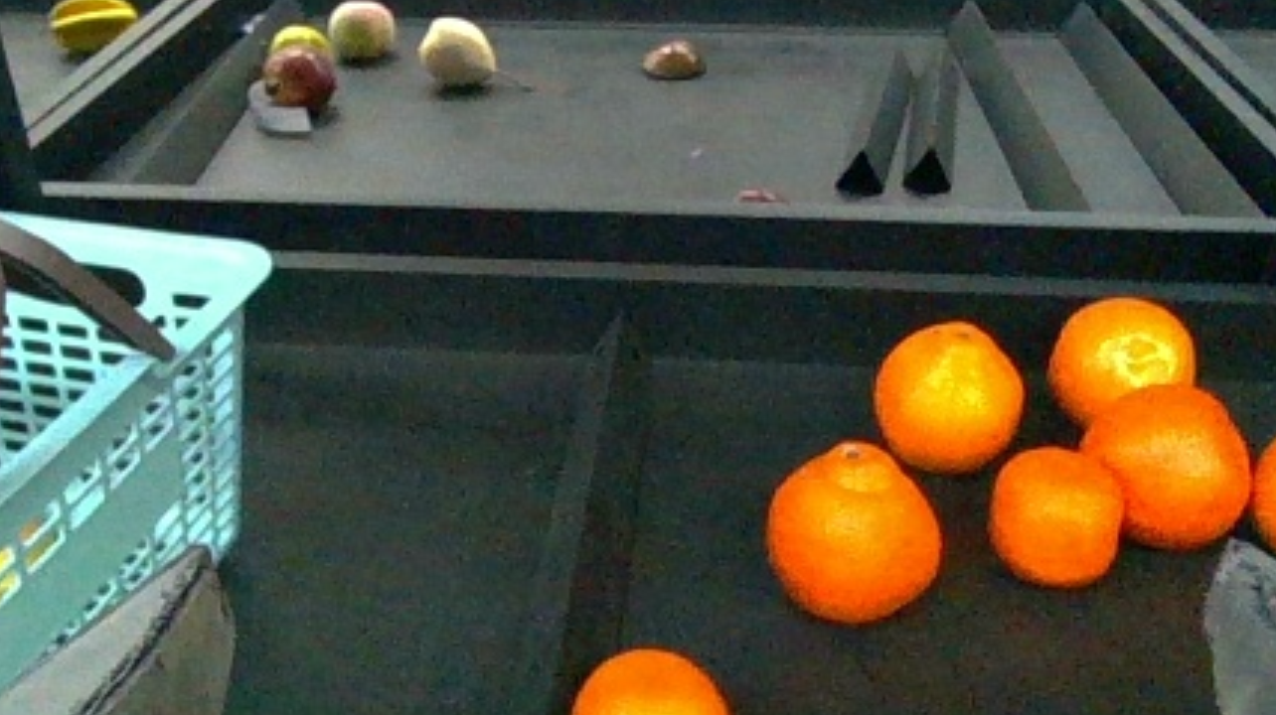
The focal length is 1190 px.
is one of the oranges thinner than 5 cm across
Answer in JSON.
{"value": false}
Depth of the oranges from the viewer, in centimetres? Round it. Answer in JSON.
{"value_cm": 69}
